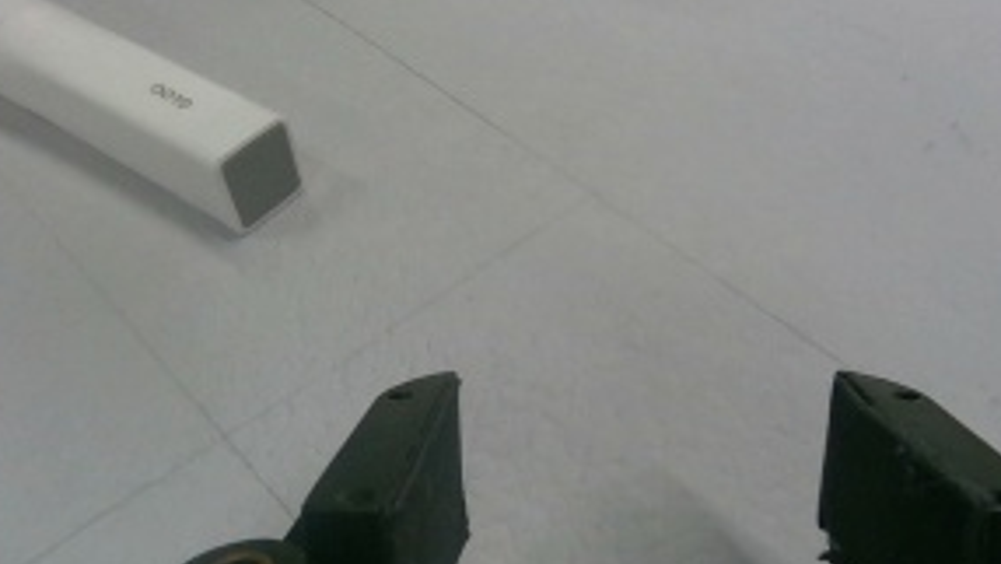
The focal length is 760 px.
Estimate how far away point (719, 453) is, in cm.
13.5
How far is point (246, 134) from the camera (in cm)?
14.7
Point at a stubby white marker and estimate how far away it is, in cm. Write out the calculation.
Position in the image: (106, 89)
Endpoints: (87, 144), (136, 47)
Size in pixels = √((136 − 87)² + (144 − 47)²) = 109 px
True size ≈ 2.3 cm
Depth = focal length × true size / size in pixels = 760 × 2.3 / 109 = 16.0 cm
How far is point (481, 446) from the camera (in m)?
0.13
